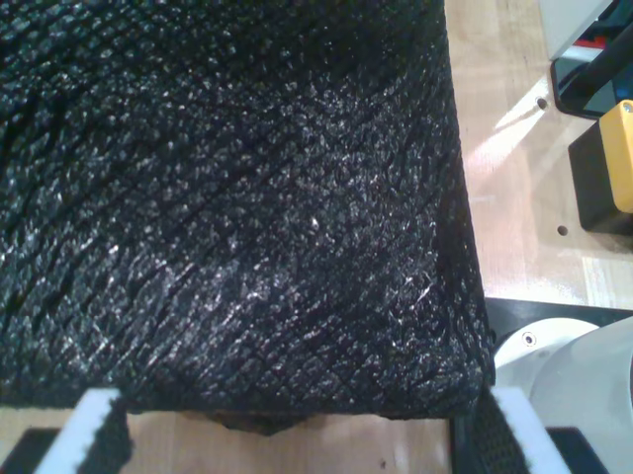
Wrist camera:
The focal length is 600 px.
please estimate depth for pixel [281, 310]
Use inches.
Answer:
9.8 inches
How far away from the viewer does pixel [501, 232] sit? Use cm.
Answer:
40.7 centimetres
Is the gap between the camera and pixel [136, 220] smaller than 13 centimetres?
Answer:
no
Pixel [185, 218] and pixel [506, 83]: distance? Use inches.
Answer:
11.9 inches
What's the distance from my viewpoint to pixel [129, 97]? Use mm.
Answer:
280 millimetres
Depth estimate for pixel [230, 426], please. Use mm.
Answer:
294 millimetres
